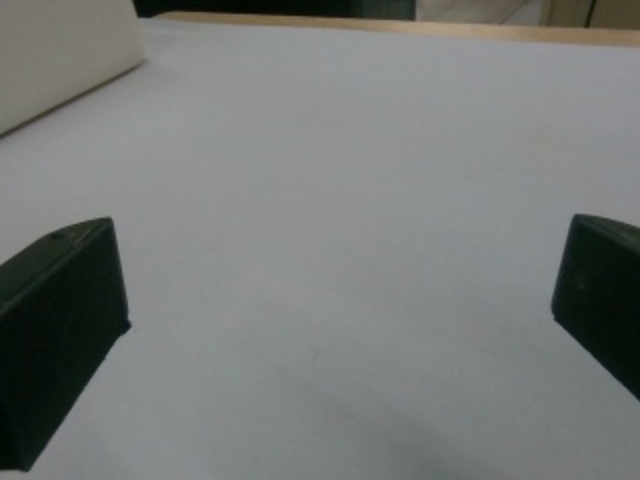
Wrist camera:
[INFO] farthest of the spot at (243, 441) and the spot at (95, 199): the spot at (95, 199)
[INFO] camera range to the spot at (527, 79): 310 mm
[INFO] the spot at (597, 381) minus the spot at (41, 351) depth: 76 mm
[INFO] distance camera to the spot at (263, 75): 390 mm
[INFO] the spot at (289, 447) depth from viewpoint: 138 mm
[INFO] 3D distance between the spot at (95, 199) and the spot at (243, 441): 193 mm
